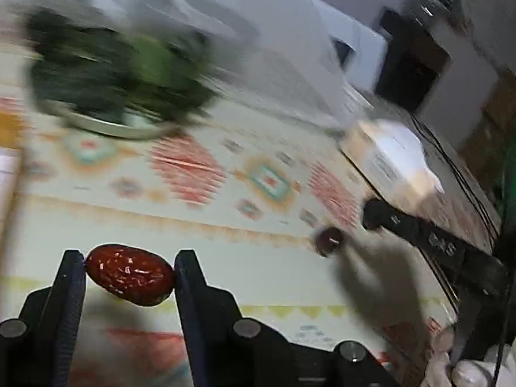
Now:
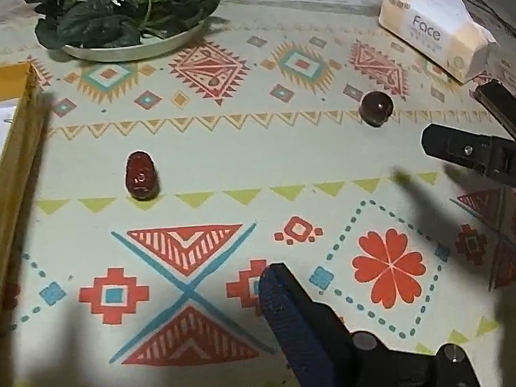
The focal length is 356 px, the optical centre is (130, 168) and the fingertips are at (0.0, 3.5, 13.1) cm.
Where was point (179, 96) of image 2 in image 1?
[156, 190]
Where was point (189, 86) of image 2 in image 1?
[166, 181]
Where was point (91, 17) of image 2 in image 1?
[91, 81]
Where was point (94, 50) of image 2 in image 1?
[83, 117]
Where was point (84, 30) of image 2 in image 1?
[81, 96]
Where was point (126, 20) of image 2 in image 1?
[120, 92]
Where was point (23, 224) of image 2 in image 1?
out of view
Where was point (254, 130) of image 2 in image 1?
[223, 244]
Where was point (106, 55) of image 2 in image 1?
[92, 124]
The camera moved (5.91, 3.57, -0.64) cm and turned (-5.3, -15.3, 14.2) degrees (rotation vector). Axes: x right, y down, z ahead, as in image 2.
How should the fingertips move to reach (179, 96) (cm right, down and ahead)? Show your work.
In image 1: (156, 190)
Lens distortion: small
Without the rotation = (156, 190) rotated by (5.3, 15.3, -14.2) degrees = (256, 138)
Disparity in x = 256 - 179 = 77 px
Pixels from centre = 256 - 130 = 126 px
Depth = (focal length × move right - pixels from centre × move ahead) / disparity = (356 × 5.91 - 126 × (-0.64)) / 77 = (2103.96 - (-80.64)) / 77 = 2184.6 / 77 = 28.4 cm
Right of the camera ≈ 4.0 cm
Down from the camera ≈ -5.9 cm
Offset = (right, down, depth) - fingertips = (4.0, -5.9, 28.4) - (0.0, 3.5, 13.1) = (4.0, -9.4, 15.3) cm
Would the fingertips close on that exact spot? no
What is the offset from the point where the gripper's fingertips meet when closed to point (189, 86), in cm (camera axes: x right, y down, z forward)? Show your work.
In image 1: (166, 181)
Lens distortion: small
Without the rotation = (166, 181) rotated by (5.3, 15.3, -14.2) degrees = (264, 126)
Disparity in x = 264 - 189 = 75 px
Pixels from centre = 264 - 130 = 134 px
Depth = (focal length × move right - pixels from centre × move ahead) / disparity = (356 × 5.91 - 134 × (-0.64)) / 75 = (2103.96 - (-85.76)) / 75 = 2189.72 / 75 = 29.2 cm
Right of the camera ≈ 5.0 cm
Down from the camera ≈ -7.0 cm
Offset = (right, down, depth) - fingertips = (5.0, -7.0, 29.2) - (0.0, 3.5, 13.1) = (5.0, -10.5, 16.1) cm
Would the fingertips close on that exact spot? no
